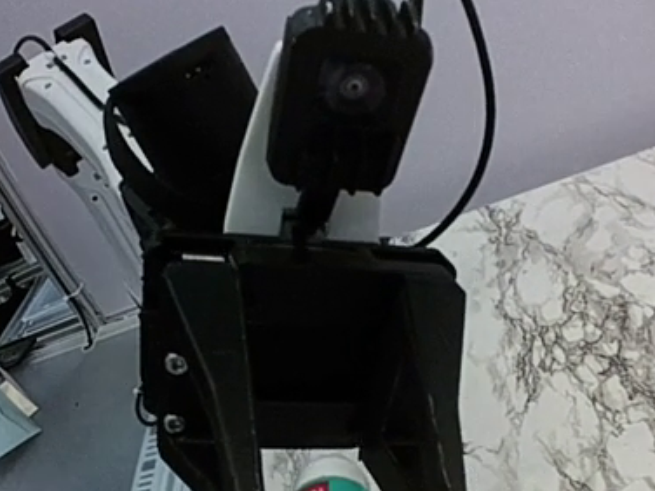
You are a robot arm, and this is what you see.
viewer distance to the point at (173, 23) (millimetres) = 729
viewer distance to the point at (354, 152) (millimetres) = 157
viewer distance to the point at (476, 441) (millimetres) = 501
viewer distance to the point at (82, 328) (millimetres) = 970
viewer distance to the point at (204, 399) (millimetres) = 141
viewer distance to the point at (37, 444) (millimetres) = 729
